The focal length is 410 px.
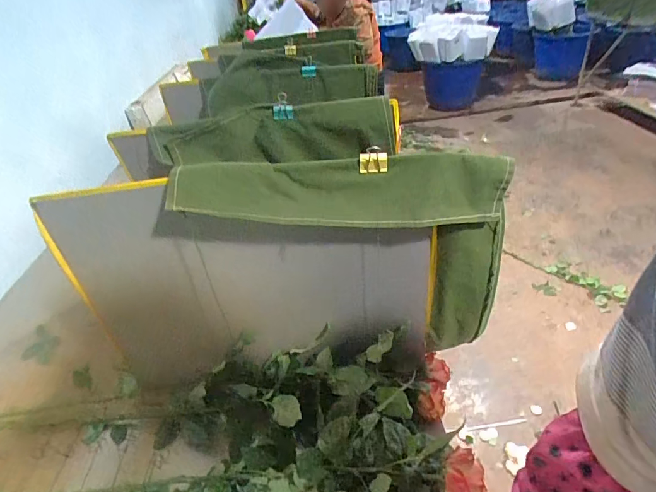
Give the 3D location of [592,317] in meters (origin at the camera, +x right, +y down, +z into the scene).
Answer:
(1.019, 0.276, 1.579)

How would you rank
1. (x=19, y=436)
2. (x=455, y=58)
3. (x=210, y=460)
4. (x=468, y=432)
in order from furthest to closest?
(x=455, y=58), (x=468, y=432), (x=19, y=436), (x=210, y=460)

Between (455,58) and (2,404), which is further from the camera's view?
(455,58)

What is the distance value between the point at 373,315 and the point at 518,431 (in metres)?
1.00

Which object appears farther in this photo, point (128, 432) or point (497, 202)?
point (128, 432)

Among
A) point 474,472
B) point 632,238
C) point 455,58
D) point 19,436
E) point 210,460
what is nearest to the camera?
point 474,472

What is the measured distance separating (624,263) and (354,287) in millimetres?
1676

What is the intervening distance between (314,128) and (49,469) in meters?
0.67

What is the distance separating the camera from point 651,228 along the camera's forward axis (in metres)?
1.91

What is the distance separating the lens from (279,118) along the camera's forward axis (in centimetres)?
67.8

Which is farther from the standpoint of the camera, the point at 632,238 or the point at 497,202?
the point at 632,238

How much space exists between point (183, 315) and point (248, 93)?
540 mm

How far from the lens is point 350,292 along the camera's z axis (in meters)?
0.62

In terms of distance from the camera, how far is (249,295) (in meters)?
0.61

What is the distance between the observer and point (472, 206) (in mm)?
490

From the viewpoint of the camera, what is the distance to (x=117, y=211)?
497mm

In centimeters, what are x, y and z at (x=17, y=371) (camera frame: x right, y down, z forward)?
(-59.6, 24.1, 78.6)

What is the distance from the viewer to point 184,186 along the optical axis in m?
0.46

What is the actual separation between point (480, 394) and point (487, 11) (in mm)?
1620

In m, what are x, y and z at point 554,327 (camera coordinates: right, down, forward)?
(0.891, 0.319, 1.616)

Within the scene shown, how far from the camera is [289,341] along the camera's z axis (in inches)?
25.92

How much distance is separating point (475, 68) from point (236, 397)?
248.8 centimetres

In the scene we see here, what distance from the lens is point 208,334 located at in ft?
2.12
